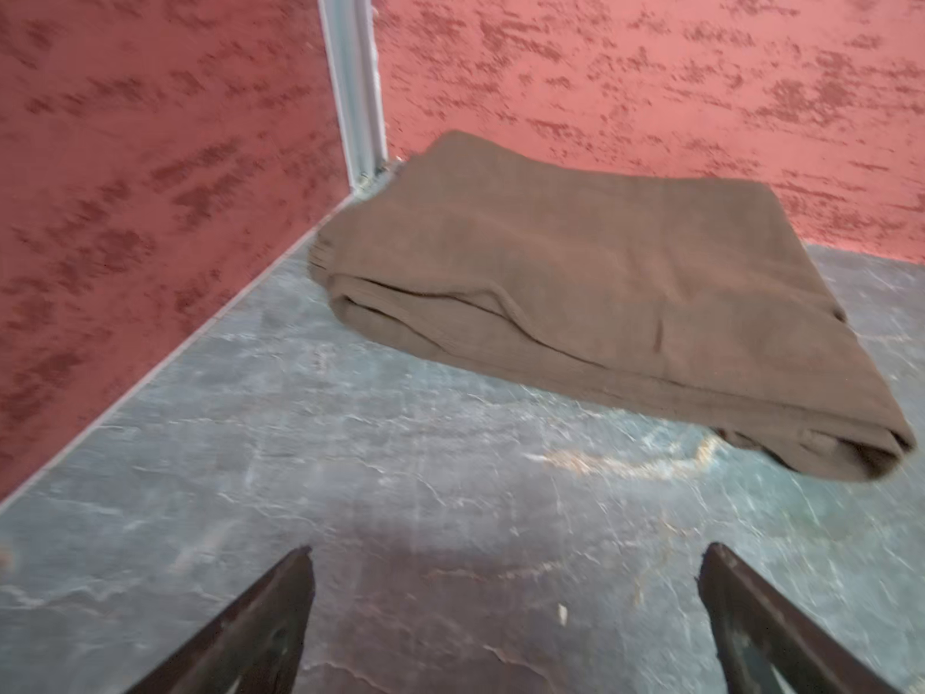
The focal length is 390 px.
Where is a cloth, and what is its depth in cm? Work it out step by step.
Location: (636, 292)
Edge pixels: (363, 201), (866, 353)
Size in the image = sqrt((866 - 363)^2 + (353 - 201)^2) = 525 px
Actual size ≈ 32.1 cm
Distance = focal length * actual size / size in the image = 390 * 32.1 / 525 = 23.8 cm
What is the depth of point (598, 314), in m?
0.23
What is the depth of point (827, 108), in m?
0.35
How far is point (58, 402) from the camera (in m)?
0.22
